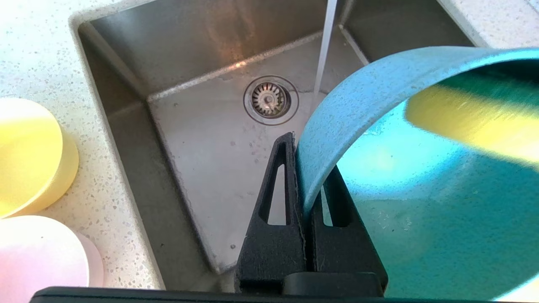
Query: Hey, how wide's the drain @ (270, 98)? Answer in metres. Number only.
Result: 0.120
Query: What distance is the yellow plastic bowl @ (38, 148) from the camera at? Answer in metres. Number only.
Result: 0.298
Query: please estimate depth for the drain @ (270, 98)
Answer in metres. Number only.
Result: 0.607
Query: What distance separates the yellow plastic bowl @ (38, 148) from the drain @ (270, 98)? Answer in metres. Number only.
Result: 0.420
